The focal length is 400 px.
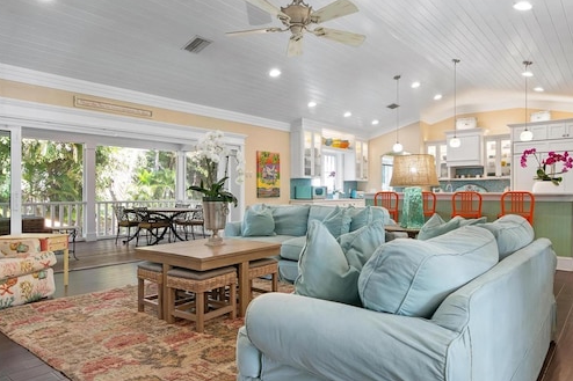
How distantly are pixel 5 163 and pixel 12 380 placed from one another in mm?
4139

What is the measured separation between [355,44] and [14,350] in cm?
373

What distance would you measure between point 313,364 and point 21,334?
2.60 meters

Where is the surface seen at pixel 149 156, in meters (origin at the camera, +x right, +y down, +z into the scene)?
(-3.51, -0.87, 10.58)

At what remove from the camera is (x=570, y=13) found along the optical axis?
12.5 ft

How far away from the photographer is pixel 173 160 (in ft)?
35.4

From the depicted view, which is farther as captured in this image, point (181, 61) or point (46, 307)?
point (181, 61)

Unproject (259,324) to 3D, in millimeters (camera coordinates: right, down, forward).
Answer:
(-103, 521, 1578)

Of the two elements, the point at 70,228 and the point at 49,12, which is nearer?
the point at 49,12

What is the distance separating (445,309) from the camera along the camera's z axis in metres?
1.25

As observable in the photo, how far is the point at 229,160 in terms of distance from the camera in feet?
26.9

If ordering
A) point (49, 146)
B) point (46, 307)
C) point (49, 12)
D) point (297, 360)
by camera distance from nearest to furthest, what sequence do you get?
point (297, 360), point (46, 307), point (49, 12), point (49, 146)

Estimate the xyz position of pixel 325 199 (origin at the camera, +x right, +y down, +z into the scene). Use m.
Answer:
(0.91, 0.21, 9.31)

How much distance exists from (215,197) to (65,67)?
356cm

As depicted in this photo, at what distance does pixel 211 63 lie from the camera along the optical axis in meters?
6.18

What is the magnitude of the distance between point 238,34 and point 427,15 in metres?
2.39

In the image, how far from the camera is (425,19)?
16.0ft

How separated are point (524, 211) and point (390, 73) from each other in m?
3.47

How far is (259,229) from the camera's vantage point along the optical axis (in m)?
4.80

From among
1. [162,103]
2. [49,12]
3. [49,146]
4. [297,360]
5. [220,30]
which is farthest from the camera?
[49,146]

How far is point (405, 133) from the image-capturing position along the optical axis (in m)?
10.6

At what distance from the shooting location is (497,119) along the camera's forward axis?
31.3 ft

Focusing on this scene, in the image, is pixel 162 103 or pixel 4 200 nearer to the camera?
pixel 4 200
